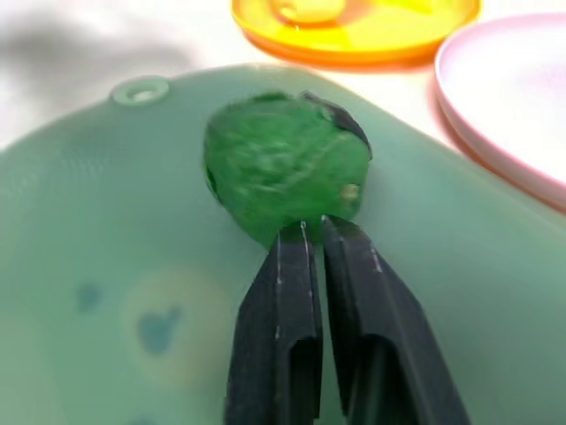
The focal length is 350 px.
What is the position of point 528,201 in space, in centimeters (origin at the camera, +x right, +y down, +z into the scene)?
(11.0, -0.4, 15.3)

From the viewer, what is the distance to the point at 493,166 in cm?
16.4

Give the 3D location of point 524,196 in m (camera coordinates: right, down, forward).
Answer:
(0.110, -0.006, 0.155)

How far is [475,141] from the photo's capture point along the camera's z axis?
0.17 metres

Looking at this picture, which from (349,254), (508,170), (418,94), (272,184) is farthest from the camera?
(418,94)

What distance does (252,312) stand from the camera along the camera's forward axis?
0.07 meters

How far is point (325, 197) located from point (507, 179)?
0.359 ft

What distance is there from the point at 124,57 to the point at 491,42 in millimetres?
274

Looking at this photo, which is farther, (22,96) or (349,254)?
(22,96)

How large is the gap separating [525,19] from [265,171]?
25.2 cm

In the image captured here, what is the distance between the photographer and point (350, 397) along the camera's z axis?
66mm

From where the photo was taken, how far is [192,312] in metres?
0.12

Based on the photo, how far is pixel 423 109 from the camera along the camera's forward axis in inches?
8.24

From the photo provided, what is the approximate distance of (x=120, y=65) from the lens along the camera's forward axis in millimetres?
273

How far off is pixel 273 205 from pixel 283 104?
0.04 m

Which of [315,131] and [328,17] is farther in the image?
[328,17]

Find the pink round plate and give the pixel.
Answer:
[512,96]

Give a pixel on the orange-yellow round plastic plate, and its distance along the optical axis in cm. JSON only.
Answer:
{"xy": [355, 31], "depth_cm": 27.4}

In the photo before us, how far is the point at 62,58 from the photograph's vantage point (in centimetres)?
28.4
